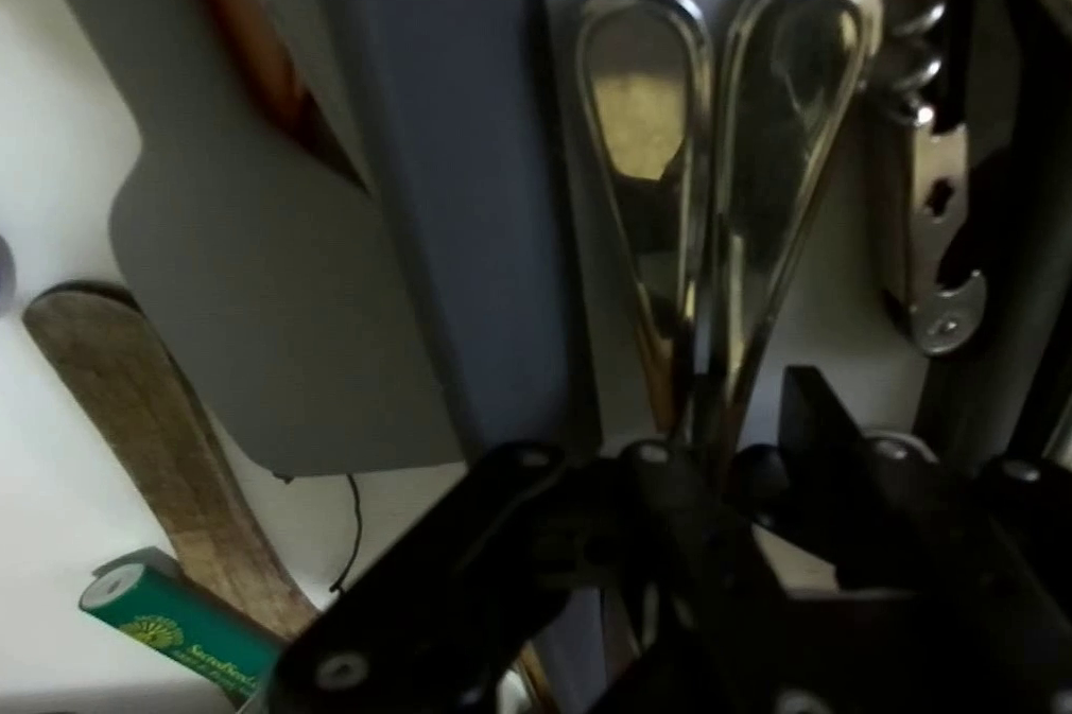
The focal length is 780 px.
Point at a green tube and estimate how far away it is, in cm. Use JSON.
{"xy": [158, 609], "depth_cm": 22.1}
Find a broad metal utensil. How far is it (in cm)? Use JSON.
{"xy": [644, 52], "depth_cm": 12.5}
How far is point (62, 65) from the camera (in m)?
0.14
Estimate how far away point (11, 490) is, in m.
0.21
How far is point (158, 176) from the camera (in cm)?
13.6
